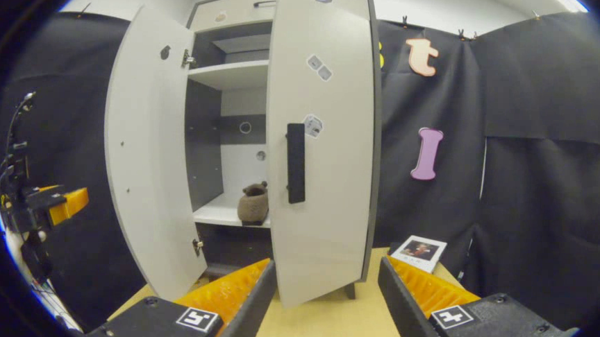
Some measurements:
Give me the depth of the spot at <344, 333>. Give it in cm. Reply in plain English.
Maybe 44.0 centimetres.
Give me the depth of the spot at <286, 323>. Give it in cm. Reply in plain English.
Maybe 49.3 centimetres.
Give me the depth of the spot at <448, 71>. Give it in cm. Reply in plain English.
Maybe 94.6 centimetres.
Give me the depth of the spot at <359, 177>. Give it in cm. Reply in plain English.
Maybe 48.5 centimetres.
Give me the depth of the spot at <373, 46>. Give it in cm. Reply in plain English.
Maybe 45.2 centimetres.
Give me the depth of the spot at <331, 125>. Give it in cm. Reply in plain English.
Maybe 42.9 centimetres.
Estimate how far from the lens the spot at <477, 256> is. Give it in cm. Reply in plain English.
I'd estimate 94.3 centimetres.
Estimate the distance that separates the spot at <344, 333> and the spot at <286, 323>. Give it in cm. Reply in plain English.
17.1 centimetres
